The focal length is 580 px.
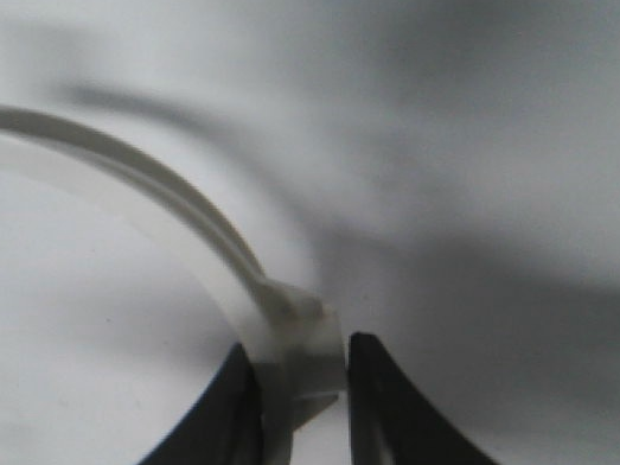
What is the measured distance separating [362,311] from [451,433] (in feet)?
0.264

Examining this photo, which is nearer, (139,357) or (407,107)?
(407,107)

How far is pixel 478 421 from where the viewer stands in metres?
0.168

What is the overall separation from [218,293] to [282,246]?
4.8 centimetres

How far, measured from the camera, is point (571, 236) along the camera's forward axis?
0.151 metres

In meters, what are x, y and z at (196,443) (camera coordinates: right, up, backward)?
(-0.015, -0.028, -0.077)

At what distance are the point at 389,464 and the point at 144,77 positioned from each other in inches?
4.13

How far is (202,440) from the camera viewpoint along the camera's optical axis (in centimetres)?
7.8

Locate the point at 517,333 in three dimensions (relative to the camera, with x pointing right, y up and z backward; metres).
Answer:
(0.056, -0.027, -0.159)

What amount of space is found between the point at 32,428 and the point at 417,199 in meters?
0.127

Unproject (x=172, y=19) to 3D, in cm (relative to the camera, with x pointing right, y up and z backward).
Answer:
(-3.2, 4.9, -13.5)

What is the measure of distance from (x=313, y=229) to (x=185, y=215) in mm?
52

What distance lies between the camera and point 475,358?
162 mm

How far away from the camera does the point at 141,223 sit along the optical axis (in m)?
0.103

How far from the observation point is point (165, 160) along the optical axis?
0.145 meters

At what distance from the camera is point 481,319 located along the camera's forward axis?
0.158 metres

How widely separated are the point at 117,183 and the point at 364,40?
6.9 cm

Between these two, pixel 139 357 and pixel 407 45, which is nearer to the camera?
pixel 407 45

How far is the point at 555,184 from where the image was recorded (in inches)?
5.78

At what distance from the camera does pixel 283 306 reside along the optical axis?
119 millimetres
